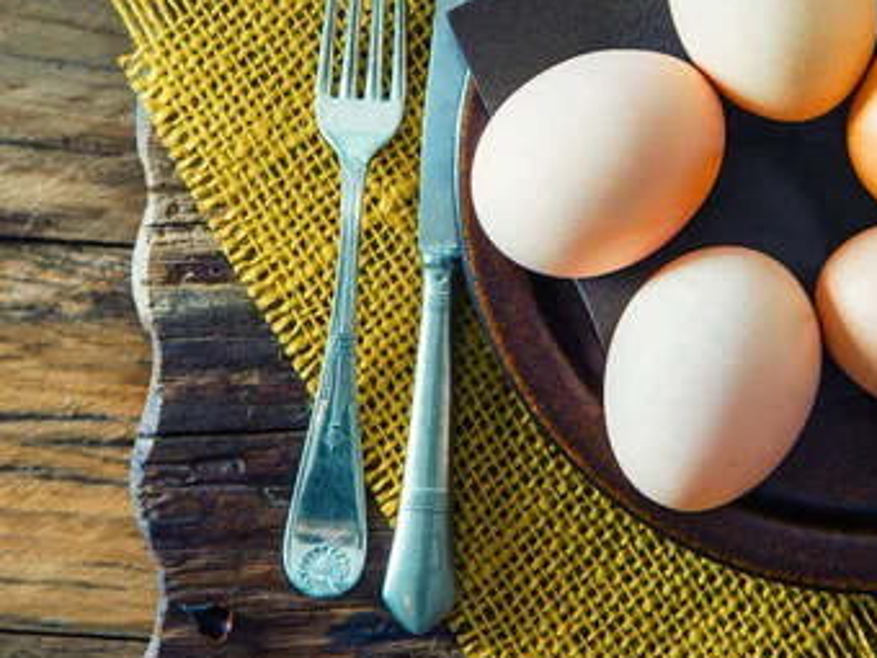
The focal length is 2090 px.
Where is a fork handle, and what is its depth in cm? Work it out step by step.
Pixel: (331, 437)
Edges: (321, 592), (352, 163)
Size in pixels = √((352 - 321)² + (592 - 163)²) = 430 px
Physical size ≈ 10.0 cm
Distance from the camera = focal length · physical size / size in pixels = 2090 · 10.0 / 430 = 48.6 cm
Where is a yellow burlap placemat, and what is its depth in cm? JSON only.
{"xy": [266, 189], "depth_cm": 50.1}
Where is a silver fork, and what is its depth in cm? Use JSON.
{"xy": [336, 390], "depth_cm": 48.7}
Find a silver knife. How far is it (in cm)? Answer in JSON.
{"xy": [437, 249], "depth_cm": 48.8}
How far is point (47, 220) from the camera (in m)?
0.574
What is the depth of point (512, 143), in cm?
44.1
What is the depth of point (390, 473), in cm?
49.2
